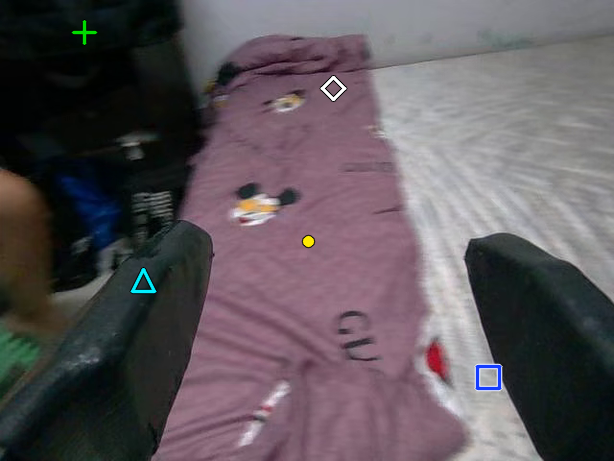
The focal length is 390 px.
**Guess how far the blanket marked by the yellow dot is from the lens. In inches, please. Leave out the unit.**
25.6

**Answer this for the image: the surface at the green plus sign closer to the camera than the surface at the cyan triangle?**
No.

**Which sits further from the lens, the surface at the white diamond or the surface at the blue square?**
surface at the white diamond

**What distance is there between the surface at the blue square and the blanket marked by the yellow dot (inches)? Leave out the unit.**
12.8

